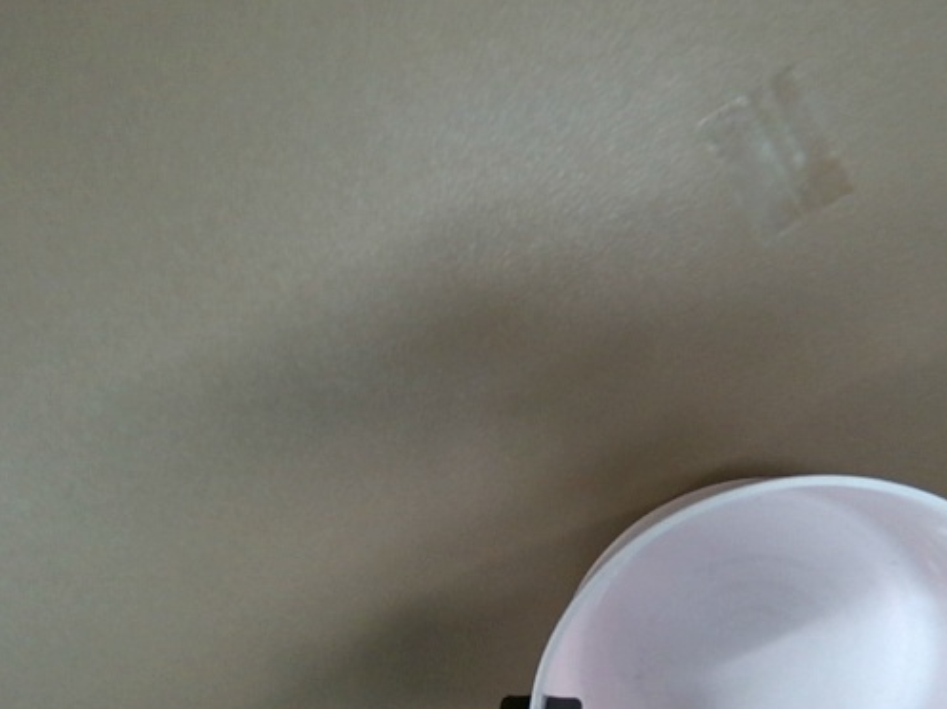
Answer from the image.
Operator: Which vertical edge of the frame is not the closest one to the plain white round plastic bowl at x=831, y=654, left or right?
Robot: Left
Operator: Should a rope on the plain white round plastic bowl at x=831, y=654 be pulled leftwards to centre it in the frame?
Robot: Yes
